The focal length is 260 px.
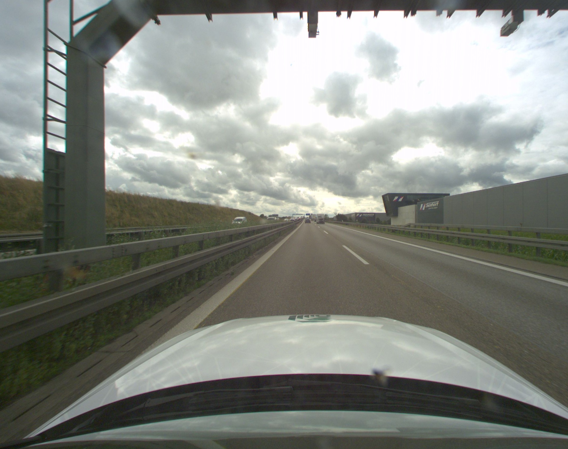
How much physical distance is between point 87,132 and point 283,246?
10832 millimetres

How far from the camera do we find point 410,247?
42.0 ft

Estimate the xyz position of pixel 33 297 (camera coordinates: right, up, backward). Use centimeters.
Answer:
(-250, -72, -287)

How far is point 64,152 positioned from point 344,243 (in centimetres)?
1313

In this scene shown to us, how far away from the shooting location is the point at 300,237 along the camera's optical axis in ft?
69.7

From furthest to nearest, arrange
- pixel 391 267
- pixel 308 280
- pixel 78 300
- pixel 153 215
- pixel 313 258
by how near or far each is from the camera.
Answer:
pixel 153 215
pixel 313 258
pixel 391 267
pixel 308 280
pixel 78 300

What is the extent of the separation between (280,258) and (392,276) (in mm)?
4624

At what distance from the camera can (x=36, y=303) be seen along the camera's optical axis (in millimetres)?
2899

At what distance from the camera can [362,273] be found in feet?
23.0

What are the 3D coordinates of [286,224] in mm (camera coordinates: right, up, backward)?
(521, -35, -33191)

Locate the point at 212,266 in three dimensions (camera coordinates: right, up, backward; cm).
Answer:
(-180, -108, -690)

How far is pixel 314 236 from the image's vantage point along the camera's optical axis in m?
22.4

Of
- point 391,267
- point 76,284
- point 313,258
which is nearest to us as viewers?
point 76,284

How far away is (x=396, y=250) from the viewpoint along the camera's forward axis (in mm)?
11682

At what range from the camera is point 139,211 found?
40806 mm

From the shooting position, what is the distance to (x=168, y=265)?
4.84 meters

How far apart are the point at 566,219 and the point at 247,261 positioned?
7955cm

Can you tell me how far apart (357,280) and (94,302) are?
16.5 ft

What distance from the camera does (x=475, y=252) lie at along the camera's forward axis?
420 inches

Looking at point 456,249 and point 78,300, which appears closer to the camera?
point 78,300

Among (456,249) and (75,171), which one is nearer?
(75,171)

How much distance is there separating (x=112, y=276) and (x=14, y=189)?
3249 cm
